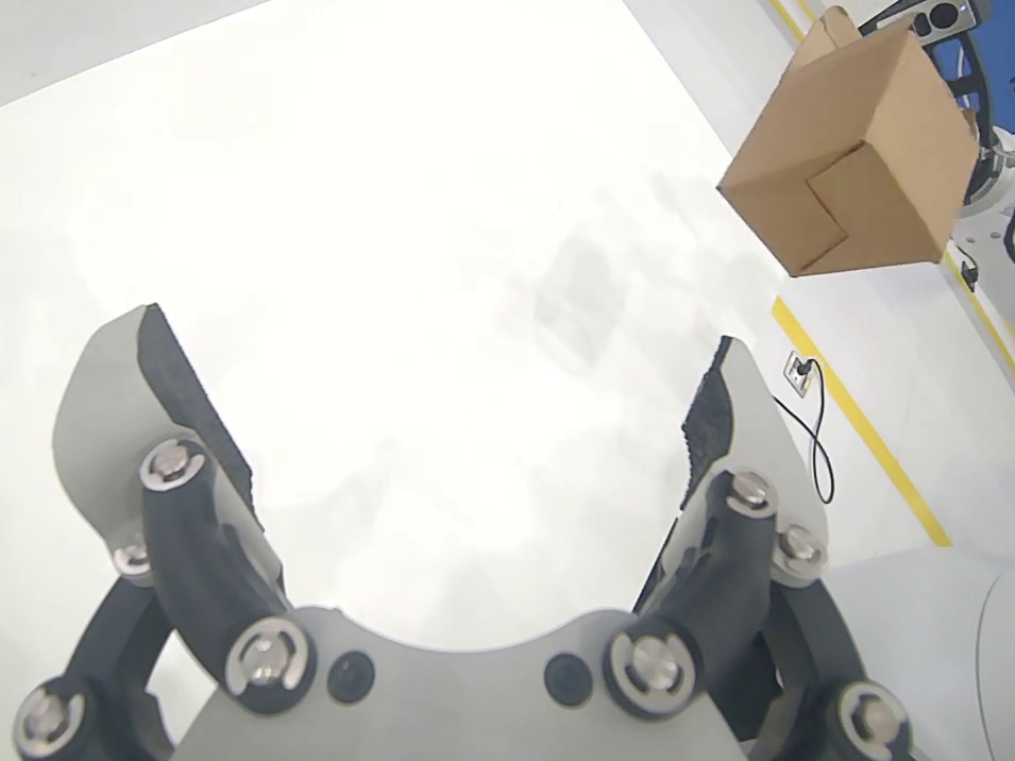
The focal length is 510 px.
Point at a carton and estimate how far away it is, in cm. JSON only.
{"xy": [861, 164], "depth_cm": 22.4}
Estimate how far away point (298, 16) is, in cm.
42.3
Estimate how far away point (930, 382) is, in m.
2.173
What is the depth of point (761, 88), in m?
2.183
